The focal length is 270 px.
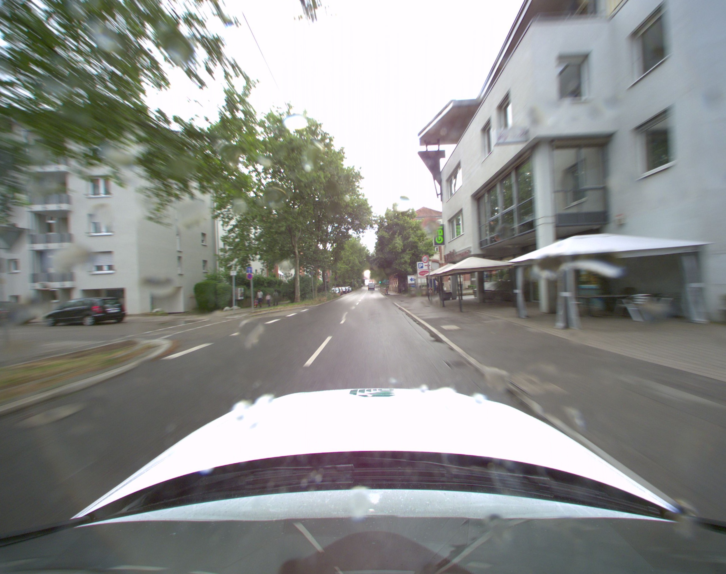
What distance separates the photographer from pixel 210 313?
19907mm

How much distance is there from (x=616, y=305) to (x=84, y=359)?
14185mm

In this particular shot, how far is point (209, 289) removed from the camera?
74.7 ft

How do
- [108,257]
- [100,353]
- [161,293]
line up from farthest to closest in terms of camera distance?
[161,293] → [108,257] → [100,353]

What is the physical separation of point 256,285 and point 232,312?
1205 cm

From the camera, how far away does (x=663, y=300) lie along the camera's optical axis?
852 centimetres

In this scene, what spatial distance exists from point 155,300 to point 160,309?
15.2 feet

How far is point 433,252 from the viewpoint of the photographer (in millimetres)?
38100

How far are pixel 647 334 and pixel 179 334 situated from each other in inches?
566

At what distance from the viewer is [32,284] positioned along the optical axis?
18846 mm

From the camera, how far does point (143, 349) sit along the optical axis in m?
6.64

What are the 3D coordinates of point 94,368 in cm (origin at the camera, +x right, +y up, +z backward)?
(-497, -149, -494)

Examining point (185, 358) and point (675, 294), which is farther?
point (675, 294)

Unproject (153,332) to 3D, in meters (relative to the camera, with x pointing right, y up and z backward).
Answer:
(-9.07, -1.96, -11.50)

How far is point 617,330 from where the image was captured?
6963 millimetres

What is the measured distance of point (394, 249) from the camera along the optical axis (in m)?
37.7

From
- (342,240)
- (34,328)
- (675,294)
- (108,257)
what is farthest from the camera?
(342,240)

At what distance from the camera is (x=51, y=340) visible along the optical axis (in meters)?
10.1

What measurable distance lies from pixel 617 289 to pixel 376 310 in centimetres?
1131

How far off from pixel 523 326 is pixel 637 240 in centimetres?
421

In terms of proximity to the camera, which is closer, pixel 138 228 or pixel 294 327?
pixel 294 327

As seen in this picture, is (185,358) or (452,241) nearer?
(185,358)

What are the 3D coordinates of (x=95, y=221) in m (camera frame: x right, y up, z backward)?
(-19.41, 4.49, -19.35)
